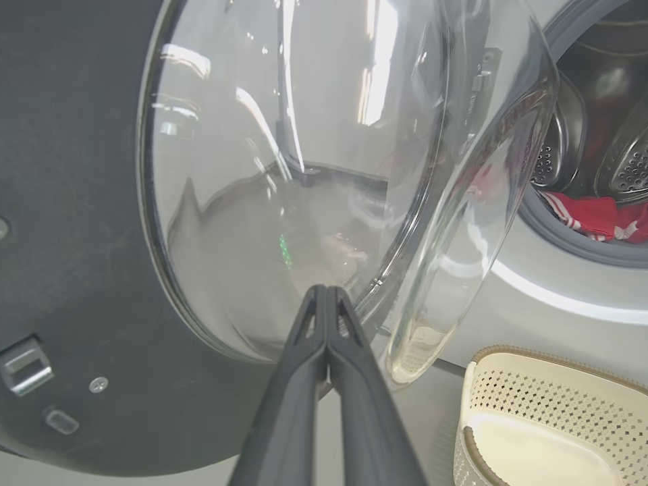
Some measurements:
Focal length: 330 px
<question>How far is the spot at 604,165 away from the spot at 611,293?
A. 0.310 m B. 0.609 m C. 0.158 m D. 0.080 m</question>
<answer>A. 0.310 m</answer>
<question>How far is the spot at 593,310 away from the spot at 595,260?
A. 0.245 m B. 0.161 m C. 0.070 m D. 0.106 m</question>
<answer>C. 0.070 m</answer>
<question>How far is the spot at 549,296 away from the spot at 439,389?
A. 0.088 m B. 0.230 m C. 0.142 m D. 0.054 m</question>
<answer>B. 0.230 m</answer>
<question>Guess how far the spot at 595,260 is from the lens.
A. 0.417 m B. 0.211 m</question>
<answer>A. 0.417 m</answer>
<question>Which one is closer up, the spot at 611,293 or the spot at 604,165?
A. the spot at 604,165 B. the spot at 611,293</question>
<answer>B. the spot at 611,293</answer>
